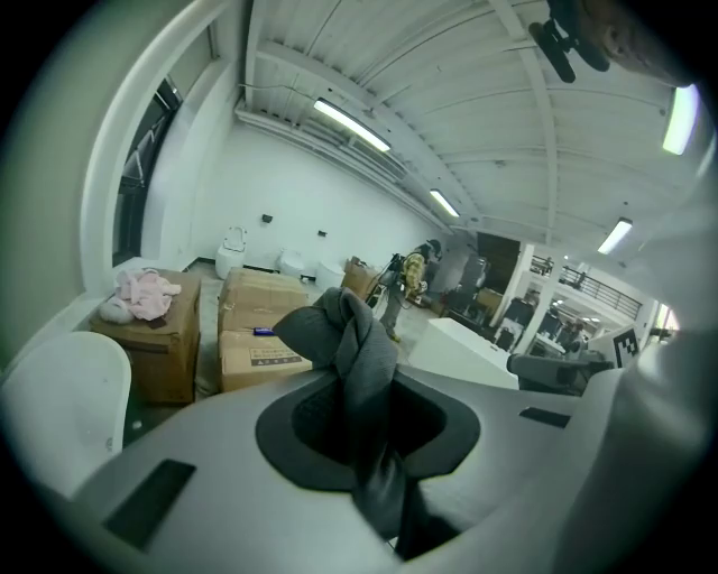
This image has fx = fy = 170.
Input: What's the range from the camera to point (360, 163) (metres)? Digits only.
Output: 2.83
Input: Estimate the camera's range to point (318, 239). [metres] Digits only.
Output: 3.40
Input: Give me the direct distance from point (360, 163) to point (366, 213). [metres] Digits only.
Output: 1.15
